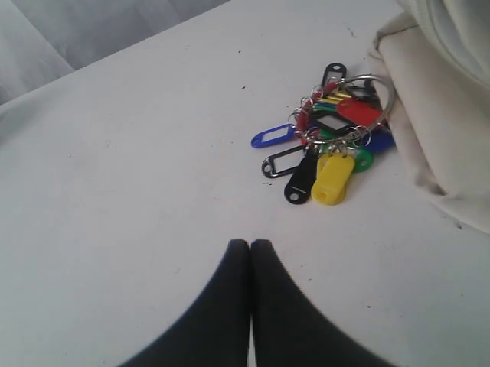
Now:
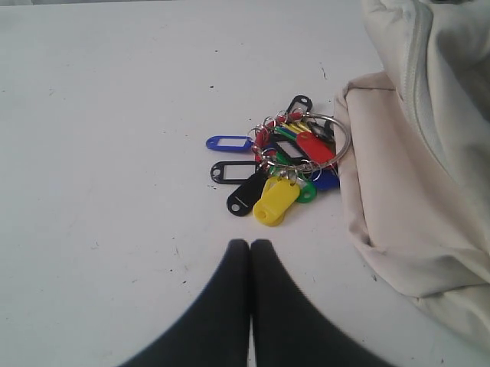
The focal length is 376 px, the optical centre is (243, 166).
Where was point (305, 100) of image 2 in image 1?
[337, 67]
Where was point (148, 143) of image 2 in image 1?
[198, 160]
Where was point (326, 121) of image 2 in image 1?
[365, 81]
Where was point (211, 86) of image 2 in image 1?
[242, 88]
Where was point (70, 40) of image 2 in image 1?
[111, 90]
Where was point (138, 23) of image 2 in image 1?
[164, 53]
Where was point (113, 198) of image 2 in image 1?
[181, 220]
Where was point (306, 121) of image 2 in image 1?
[344, 87]
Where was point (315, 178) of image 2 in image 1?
[366, 143]
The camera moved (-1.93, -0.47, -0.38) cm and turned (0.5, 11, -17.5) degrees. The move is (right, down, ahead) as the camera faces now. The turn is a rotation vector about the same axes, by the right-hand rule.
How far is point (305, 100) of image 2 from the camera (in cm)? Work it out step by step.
Match in image 1: (337, 67)
Lens distortion: small
Without the rotation = (337, 67) rotated by (-0.5, -11, 17.5) degrees = (288, 95)
Shift in x = 288 - 305 = -17 px
Pixels from centre = 288 - 243 = 45 px
Depth = (focal length * move right - pixels from centre * move ahead) / shift = (376 * (-1.93) - 45 * (-0.38)) / (-17) = (-725.68 - (-17.1)) / (-17) = -708.58 / (-17) = 41.7 cm
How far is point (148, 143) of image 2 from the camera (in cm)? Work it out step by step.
Match in image 1: (198, 160)
Lens distortion: small
Without the rotation = (198, 160) rotated by (-0.5, -11, 17.5) degrees = (127, 138)
Shift in x = 127 - 148 = -21 px
Pixels from centre = 127 - 243 = -116 px
Depth = (focal length * move right - pixels from centre * move ahead) / shift = (376 * (-1.93) - (-116) * (-0.38)) / (-21) = (-725.68 - 44.08) / (-21) = -769.76 / (-21) = 36.7 cm
